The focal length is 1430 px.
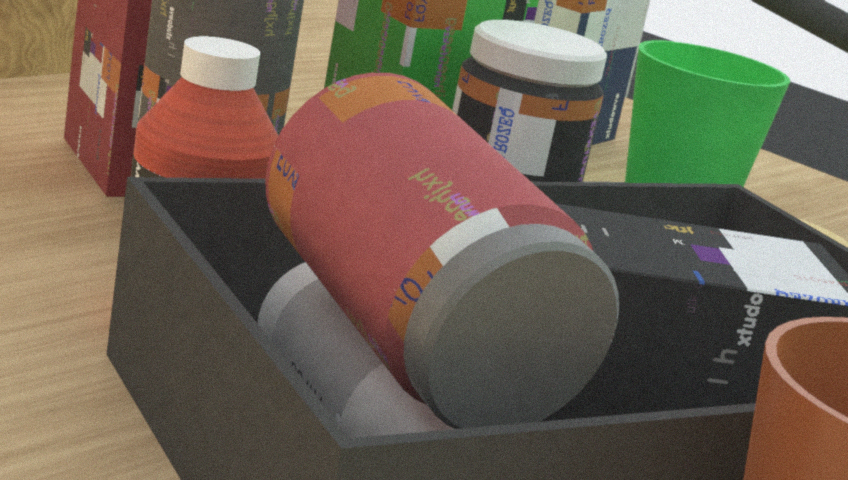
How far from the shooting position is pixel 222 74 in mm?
558

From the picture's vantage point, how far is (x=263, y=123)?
0.573 m

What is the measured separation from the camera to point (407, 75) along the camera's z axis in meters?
0.709

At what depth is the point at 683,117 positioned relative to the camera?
80.1cm

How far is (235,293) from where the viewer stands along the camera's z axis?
57.6cm

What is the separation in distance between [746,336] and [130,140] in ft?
1.090

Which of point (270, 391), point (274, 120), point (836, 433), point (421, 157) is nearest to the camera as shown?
point (836, 433)

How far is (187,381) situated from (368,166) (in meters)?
0.097

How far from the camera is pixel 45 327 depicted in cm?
57.9

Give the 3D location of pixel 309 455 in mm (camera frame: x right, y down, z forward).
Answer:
(-32, 60, 397)

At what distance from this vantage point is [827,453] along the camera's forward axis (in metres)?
0.372

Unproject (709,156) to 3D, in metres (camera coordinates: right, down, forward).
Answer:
(0.161, -0.047, 0.807)

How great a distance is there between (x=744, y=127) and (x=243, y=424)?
0.449m

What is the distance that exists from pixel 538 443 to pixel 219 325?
0.112 meters

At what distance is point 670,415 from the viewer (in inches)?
17.10

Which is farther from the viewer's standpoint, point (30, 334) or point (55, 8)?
point (55, 8)

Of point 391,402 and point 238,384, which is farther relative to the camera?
point 391,402
